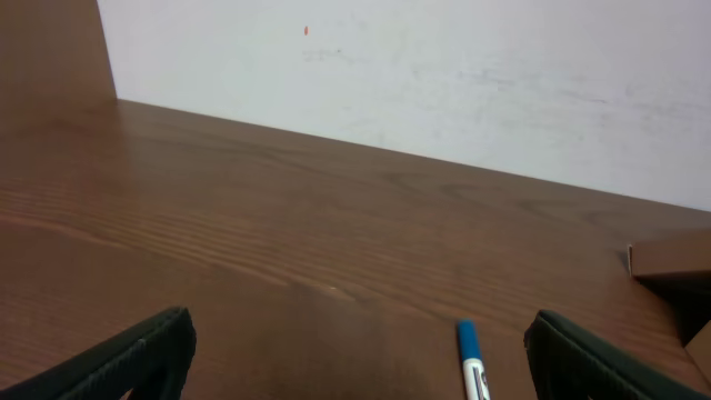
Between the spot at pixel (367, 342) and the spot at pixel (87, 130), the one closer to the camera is the spot at pixel (367, 342).
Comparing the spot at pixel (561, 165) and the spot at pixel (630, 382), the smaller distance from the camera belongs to the spot at pixel (630, 382).
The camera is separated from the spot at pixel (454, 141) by 0.60 metres.
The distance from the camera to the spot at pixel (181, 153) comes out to 0.53 metres.
